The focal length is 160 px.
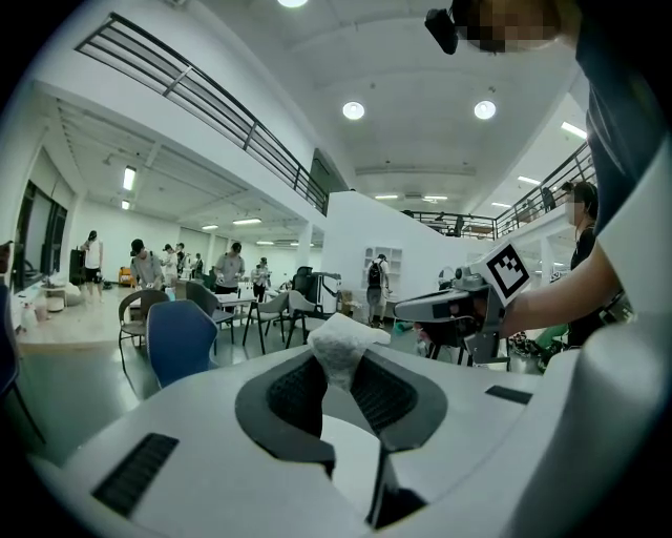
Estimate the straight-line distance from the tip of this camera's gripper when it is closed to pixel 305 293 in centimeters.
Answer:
306.6

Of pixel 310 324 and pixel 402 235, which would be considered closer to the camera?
pixel 310 324

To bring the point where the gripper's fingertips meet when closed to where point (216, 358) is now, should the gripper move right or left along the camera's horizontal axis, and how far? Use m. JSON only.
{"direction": "left", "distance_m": 1.441}

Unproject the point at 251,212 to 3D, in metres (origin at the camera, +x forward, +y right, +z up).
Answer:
(4.522, -2.730, 1.683)

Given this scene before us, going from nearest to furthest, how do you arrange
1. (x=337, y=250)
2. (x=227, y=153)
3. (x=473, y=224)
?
(x=227, y=153) < (x=337, y=250) < (x=473, y=224)

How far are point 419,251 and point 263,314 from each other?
13.285 feet

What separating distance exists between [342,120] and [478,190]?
719.3cm

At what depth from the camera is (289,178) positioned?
360.9 centimetres

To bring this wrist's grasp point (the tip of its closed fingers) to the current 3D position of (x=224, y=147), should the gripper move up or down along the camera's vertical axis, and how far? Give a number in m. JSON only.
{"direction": "up", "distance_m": 1.871}

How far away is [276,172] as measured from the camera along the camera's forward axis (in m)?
3.289

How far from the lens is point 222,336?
2.001 meters

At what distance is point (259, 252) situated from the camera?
8.307m

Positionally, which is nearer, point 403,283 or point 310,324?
point 310,324

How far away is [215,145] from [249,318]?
8.404ft

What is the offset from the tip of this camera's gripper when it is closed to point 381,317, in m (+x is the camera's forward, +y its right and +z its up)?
(3.375, 1.001, -1.145)

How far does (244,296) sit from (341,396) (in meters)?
2.458

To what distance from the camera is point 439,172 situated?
6361 mm

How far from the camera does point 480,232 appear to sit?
5.421 meters

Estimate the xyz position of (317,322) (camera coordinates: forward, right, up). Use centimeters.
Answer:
(213.5, -28.3, -78.6)

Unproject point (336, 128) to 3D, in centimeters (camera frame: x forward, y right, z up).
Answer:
(497.9, -5.1, 528.1)

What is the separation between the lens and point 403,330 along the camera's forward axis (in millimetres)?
3402

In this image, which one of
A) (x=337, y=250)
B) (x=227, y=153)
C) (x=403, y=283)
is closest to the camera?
(x=227, y=153)

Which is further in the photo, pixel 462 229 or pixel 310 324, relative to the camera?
pixel 462 229

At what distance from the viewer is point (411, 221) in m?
4.299

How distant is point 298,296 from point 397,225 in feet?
11.615

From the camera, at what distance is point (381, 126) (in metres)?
4.638

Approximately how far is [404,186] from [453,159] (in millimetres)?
3120
